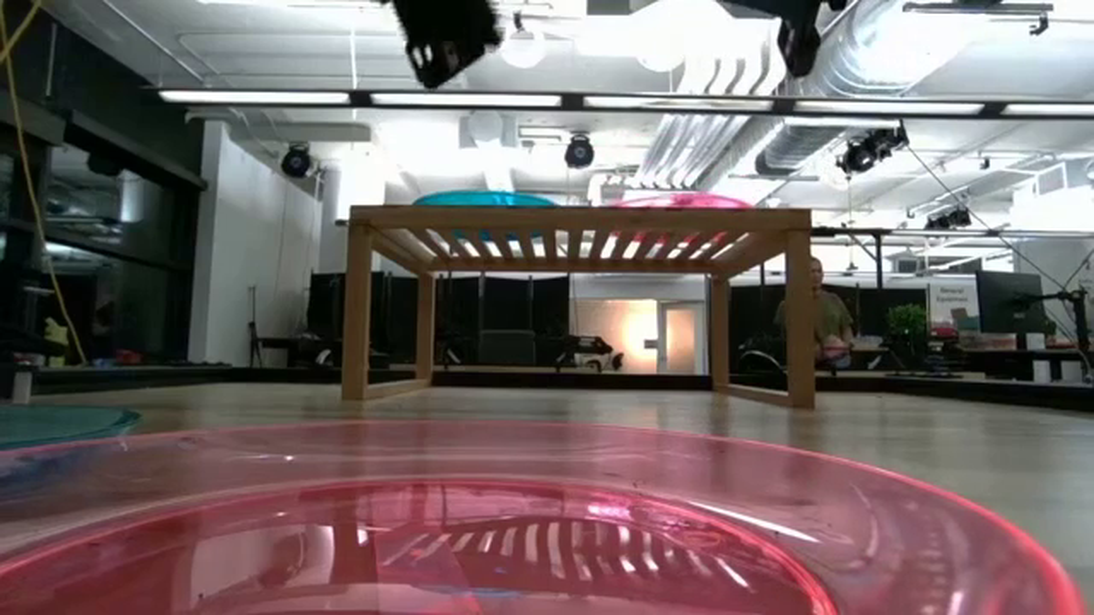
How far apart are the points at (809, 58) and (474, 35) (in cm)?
32.4
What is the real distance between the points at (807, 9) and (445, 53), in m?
0.312
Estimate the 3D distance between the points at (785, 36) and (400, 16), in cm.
37.7
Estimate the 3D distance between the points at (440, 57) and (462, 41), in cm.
2.1
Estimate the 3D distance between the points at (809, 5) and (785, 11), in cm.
3.3
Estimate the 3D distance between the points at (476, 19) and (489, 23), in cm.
0.9
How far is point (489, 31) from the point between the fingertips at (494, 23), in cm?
0.7
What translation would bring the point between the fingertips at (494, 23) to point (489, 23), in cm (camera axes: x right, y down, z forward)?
-0.4, -0.4, 0.8
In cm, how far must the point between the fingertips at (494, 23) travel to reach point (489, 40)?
1.0
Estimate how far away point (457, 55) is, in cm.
41.8
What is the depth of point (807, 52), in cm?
48.4
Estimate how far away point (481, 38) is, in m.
0.325
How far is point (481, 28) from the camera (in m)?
0.323
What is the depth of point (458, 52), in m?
0.423
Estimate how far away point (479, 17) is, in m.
0.309
